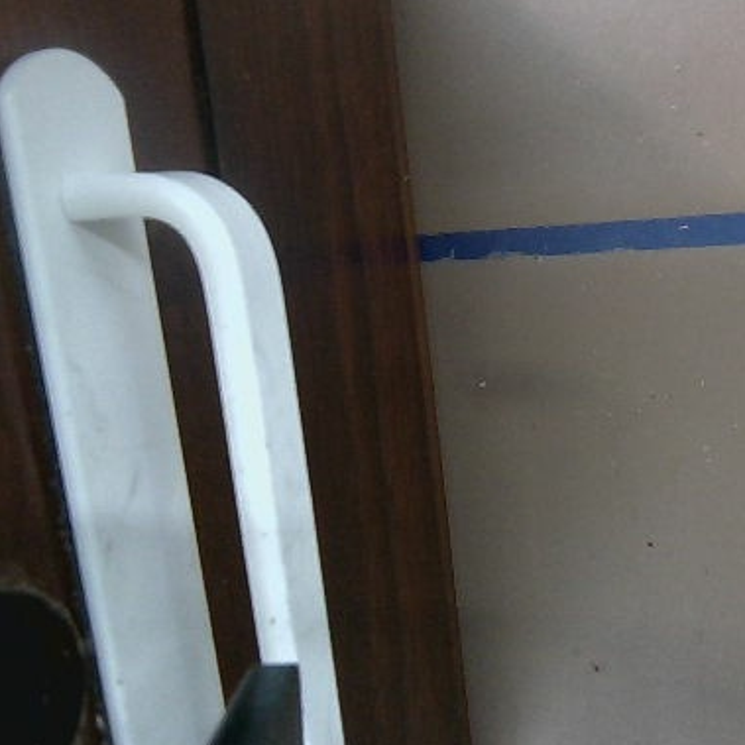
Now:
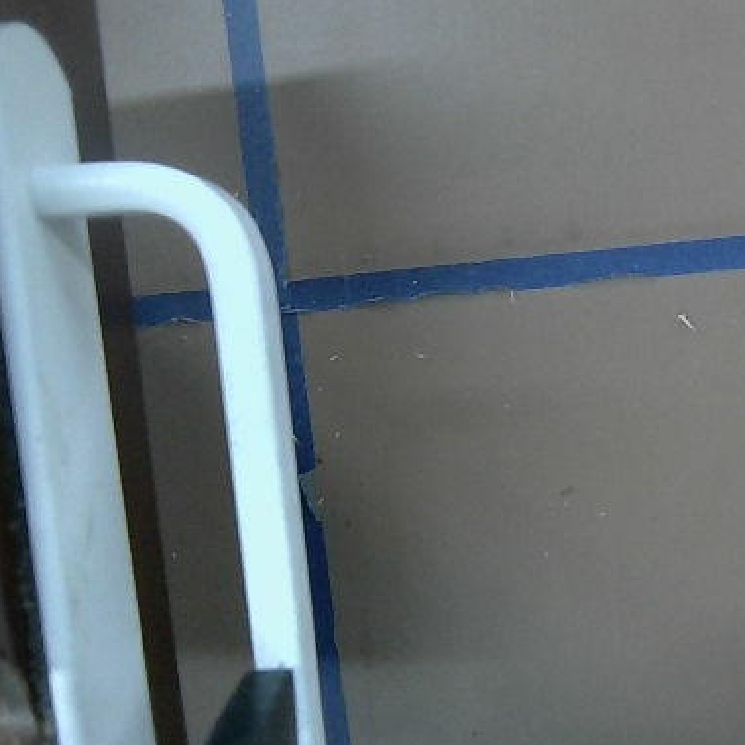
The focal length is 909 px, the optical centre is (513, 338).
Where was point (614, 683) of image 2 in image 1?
out of view
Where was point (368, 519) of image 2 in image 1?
out of view
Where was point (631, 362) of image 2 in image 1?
out of view
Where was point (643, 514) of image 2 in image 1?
out of view
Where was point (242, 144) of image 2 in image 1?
out of view
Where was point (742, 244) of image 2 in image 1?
out of view
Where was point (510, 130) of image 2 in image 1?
out of view
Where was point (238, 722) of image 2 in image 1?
on the gripper
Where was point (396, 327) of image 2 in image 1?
out of view
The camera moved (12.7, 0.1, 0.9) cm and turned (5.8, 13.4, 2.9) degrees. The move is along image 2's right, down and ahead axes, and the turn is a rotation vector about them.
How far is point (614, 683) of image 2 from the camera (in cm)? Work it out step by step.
In image 1: out of view, so can't triangulate
Depth by eye: about 28.6 cm
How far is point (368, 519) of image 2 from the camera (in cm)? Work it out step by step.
In image 1: out of view, so can't triangulate
Depth by eye: about 28.6 cm
